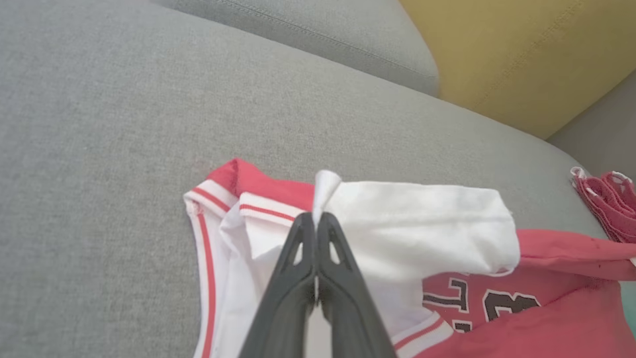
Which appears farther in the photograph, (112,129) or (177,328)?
(112,129)

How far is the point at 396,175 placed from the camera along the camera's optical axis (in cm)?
29.6

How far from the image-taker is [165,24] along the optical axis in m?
0.32

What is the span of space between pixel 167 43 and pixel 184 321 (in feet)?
0.80

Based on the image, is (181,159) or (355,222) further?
(181,159)

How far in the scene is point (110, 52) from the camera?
25.1 centimetres

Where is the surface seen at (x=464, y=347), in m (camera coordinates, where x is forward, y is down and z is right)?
(0.210, 0.113, 0.098)

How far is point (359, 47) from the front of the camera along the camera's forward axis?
0.59m

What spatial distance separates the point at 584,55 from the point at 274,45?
60.2 centimetres

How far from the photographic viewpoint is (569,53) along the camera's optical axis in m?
0.60

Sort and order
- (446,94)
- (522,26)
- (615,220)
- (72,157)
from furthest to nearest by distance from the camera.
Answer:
(446,94)
(522,26)
(615,220)
(72,157)

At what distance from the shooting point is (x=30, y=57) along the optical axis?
0.708 ft

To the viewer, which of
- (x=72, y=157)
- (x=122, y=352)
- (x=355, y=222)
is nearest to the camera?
(x=355, y=222)

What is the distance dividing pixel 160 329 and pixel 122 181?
0.290 ft

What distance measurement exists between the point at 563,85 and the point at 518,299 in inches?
23.33

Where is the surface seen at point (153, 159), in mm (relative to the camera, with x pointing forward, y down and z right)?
(203, -12, -104)

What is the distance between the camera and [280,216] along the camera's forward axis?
17.1 cm

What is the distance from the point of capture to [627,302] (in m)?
0.36

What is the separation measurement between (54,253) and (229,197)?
9.0cm

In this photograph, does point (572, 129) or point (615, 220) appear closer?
point (615, 220)

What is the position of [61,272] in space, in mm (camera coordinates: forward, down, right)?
(147, 44, -122)

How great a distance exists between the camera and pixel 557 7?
56.4 cm

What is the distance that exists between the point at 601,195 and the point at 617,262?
10.46 inches
